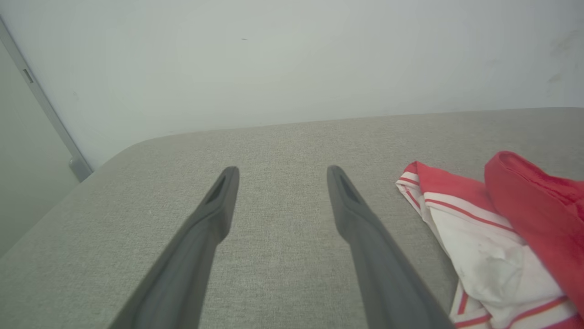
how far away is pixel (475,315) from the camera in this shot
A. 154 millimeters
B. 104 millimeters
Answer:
A.
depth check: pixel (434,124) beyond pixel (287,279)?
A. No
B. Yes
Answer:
B.
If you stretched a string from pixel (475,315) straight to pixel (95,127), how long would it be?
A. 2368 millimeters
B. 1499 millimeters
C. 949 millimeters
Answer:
C.
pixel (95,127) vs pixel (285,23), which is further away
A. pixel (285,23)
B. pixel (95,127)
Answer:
B.
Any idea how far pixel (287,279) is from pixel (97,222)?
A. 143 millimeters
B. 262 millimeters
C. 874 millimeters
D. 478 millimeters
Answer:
B.
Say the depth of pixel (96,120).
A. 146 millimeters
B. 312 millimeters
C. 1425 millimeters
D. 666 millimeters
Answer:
D.
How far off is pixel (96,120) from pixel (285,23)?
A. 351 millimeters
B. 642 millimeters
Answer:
B.
